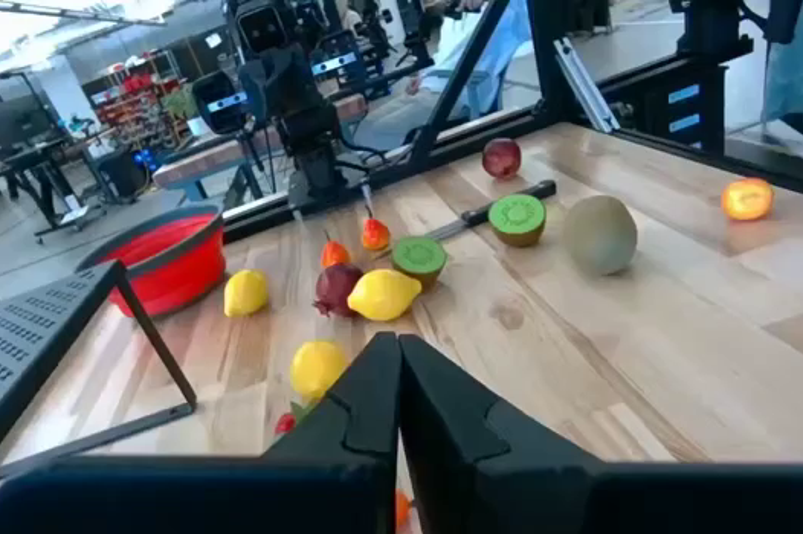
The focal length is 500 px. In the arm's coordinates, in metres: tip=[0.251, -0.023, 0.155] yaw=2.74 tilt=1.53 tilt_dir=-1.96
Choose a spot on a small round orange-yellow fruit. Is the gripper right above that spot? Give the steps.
Small round orange-yellow fruit: pixel (750, 196)
Where the gripper would land: below the picture
Gap right in the picture ≈ 0.264 m
Gap up in the picture ≈ 0.269 m
Picture right, in the arm's axes = (cos(yaw), sin(yaw)) = (cos(2.74), sin(2.74)) = (-0.920, 0.391)
Picture up, in the arm's axes = (-sin(yaw), cos(yaw)) = (-0.391, -0.920)
Move = gap right * picture right + gap up * picture up = 0.264 * (-0.920, 0.391) + 0.269 * (-0.391, -0.920) = (-0.348, -0.144) m
Goal = tip + move = (0.251, -0.023) + (-0.348, -0.144) = (-0.097, -0.167) m
Length of the move = sqrt((-0.348)^2 + (-0.144)^2) = 0.377 m
Lined up (within 0.02 m)? 0.377 >= 0.02, so no
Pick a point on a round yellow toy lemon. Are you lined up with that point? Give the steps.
Round yellow toy lemon: pixel (318, 365)
Where the gripper would land: below the picture
Gap right in the picture ≈ -0.075 m
Gap up in the picture ≈ 0.204 m
Picture right, in the arm's axes = (cos(yaw), sin(yaw)) = (cos(2.74), sin(2.74)) = (-0.920, 0.391)
Picture up, in the arm's axes = (-sin(yaw), cos(yaw)) = (-0.391, -0.920)
Move = gap right * picture right + gap up * picture up = -0.075 * (-0.920, 0.391) + 0.204 * (-0.391, -0.920) = (-0.011, -0.217) m
Goal = tip + move = (0.251, -0.023) + (-0.011, -0.217) = (0.240, -0.240) m
Length of the move = sqrt((-0.011)^2 + (-0.217)^2) = 0.217 m
Lined up (within 0.02 m)? 0.217 >= 0.02, so no
